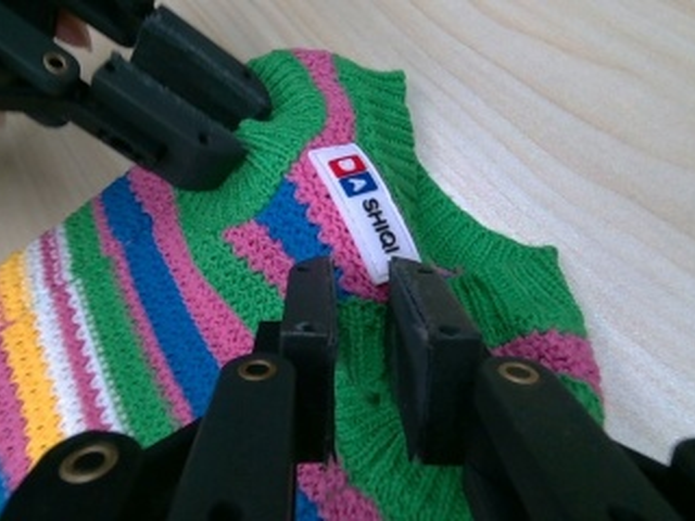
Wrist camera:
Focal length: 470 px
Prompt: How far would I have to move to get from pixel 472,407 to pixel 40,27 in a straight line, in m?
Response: 0.143 m.

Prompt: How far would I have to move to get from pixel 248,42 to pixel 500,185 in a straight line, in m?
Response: 0.120 m.

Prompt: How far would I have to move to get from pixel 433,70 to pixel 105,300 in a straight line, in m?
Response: 0.138 m.

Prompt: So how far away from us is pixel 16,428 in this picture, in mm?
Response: 145 mm.

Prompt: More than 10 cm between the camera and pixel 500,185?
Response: Yes.

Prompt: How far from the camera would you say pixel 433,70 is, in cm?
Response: 16.7 cm.

